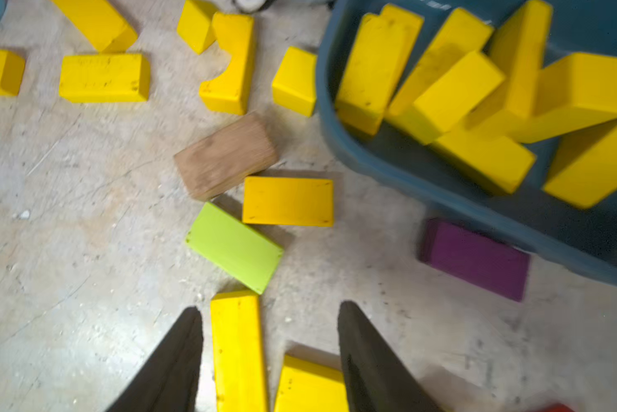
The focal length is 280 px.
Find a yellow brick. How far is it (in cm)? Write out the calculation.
Pixel: (585, 91)
Edge pixels: (560, 60), (580, 129)
Span in the image = √((580 − 560)² + (129 − 60)²) = 72 px
True span ≈ 3.9 cm
Distance from the camera = focal length × true span ÷ span in the image = 280 × 3.9 ÷ 72 = 15.2 cm
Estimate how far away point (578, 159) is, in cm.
17.6
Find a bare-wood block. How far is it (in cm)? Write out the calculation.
Pixel: (216, 163)
Edge pixels: (183, 181), (267, 136)
Span in the image = √((267 − 183)² + (181 − 136)²) = 95 px
True span ≈ 5.8 cm
Distance from the camera = focal length × true span ÷ span in the image = 280 × 5.8 ÷ 95 = 17.1 cm
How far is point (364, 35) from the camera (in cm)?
18.3
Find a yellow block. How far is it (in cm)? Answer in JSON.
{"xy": [83, 4], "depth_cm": 21.6}
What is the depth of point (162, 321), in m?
0.187
